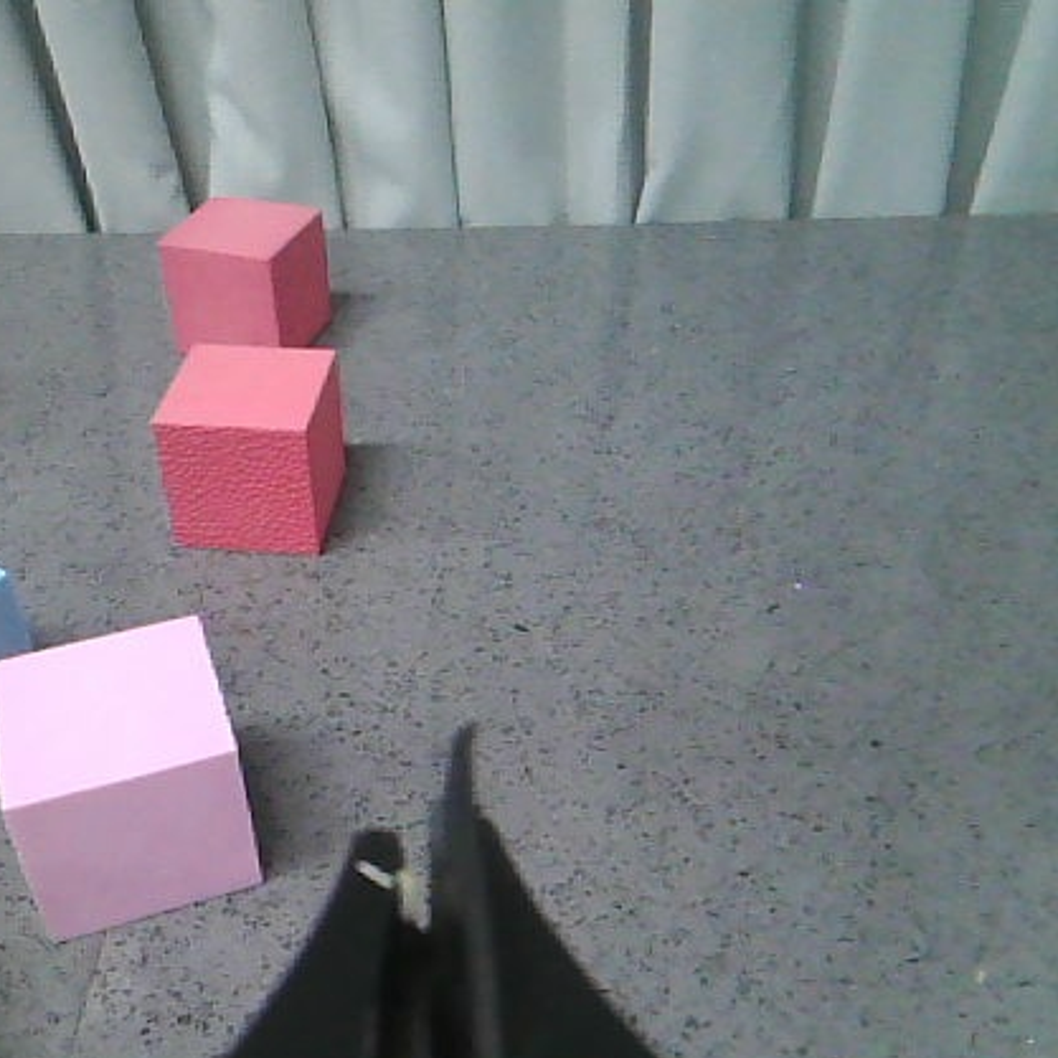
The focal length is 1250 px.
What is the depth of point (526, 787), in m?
0.40
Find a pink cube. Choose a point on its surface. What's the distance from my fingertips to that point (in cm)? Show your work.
Where the fingertips would meet: at (435, 922), depth ≈ 11.7 cm
Pink cube: at (115, 747), depth ≈ 34.0 cm
Forward = object depth - fingertip depth = 34.0 - 11.7 = 22.3 cm
Right of the fingertips ≈ -8.1 cm
Down from the fingertips ≈ 1.4 cm
Distance = sqrt(forward^2 + right^2 + down^2) = sqrt(22.3^2 + (-8.1)^2 + 1.4^2) = 23.8 cm
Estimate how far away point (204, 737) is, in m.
0.34
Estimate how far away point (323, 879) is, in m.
0.38
